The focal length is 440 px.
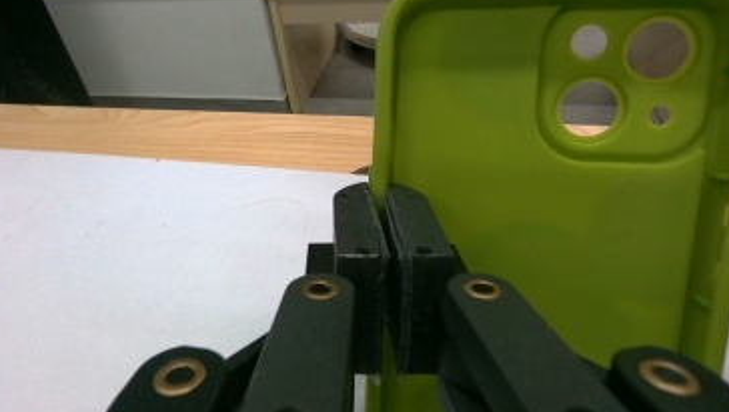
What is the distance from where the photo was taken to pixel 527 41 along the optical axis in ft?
0.34

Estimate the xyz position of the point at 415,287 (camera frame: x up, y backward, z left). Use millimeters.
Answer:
(-14, -76, -9)

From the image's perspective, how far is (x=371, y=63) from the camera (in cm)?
175.5

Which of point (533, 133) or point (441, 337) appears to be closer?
point (441, 337)

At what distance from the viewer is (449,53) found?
0.352 feet

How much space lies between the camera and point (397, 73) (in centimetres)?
11.0

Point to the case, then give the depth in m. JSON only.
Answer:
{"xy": [557, 195], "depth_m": 0.114}

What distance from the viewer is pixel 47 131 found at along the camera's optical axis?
36.8 centimetres

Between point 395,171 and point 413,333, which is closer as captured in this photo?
point 413,333

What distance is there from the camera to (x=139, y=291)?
205 mm

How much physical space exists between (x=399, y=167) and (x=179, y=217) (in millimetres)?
172

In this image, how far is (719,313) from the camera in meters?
0.10

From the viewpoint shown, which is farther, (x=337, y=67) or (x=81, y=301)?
(x=337, y=67)

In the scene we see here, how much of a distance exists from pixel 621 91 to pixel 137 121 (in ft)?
1.23

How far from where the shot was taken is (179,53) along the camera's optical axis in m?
1.38

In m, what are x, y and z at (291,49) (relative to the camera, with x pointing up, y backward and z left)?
(0.508, -1.379, 0.237)

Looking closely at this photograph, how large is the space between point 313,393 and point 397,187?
65 mm

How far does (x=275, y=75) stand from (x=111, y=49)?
0.58 m
